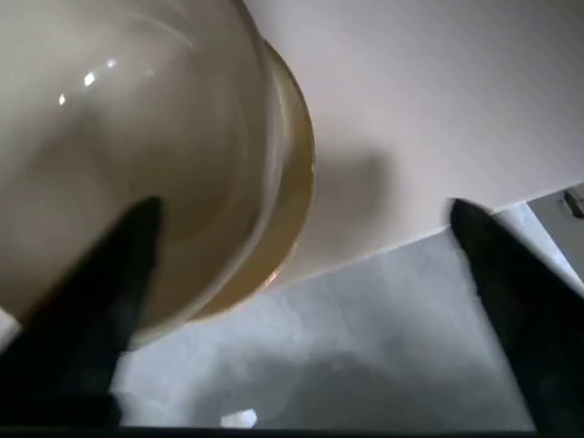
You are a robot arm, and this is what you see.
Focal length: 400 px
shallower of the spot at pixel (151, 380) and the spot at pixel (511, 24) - The spot at pixel (511, 24)
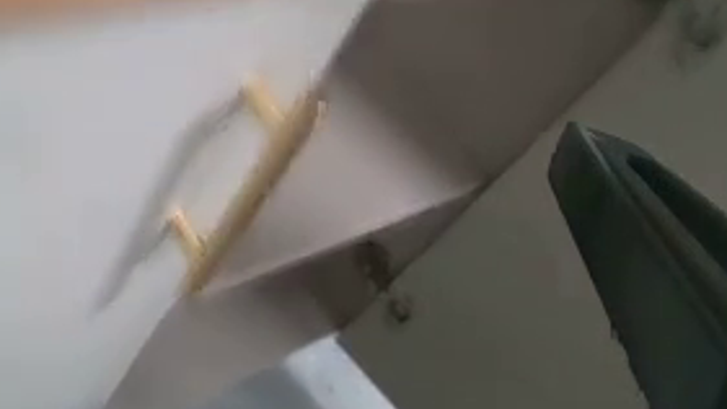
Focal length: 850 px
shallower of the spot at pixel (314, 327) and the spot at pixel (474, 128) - The spot at pixel (474, 128)
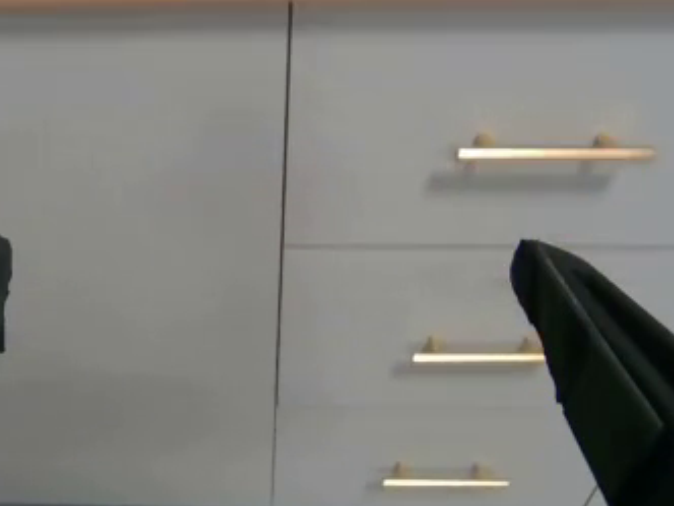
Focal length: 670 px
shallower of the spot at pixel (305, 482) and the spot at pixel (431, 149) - The spot at pixel (431, 149)
